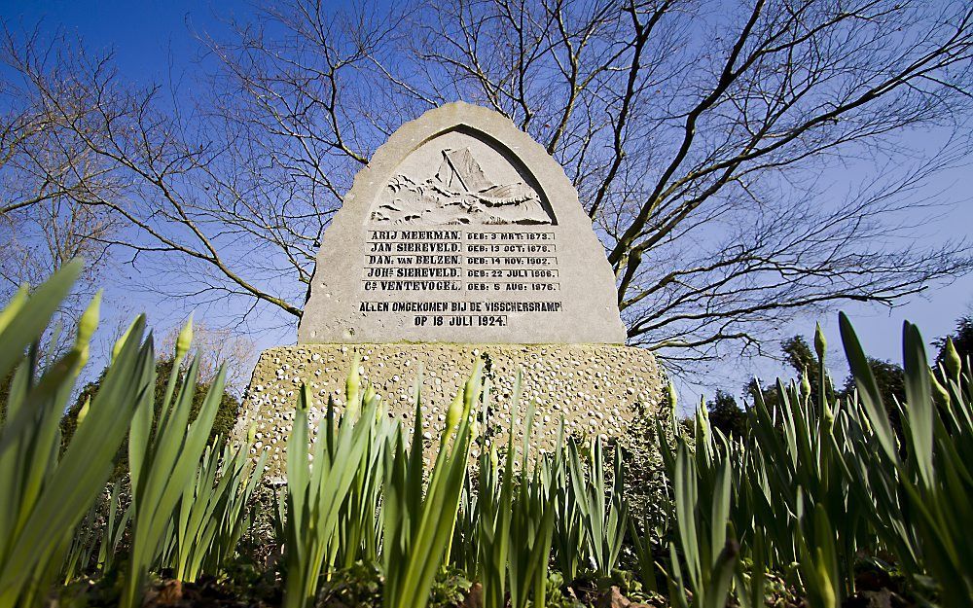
[INFO] width of the pointed arch memorial stone at (x=461, y=290) in scene (meters): 0.8
[INFO] est. length of the pebbled stone base at (x=446, y=373) (meters): 1.0
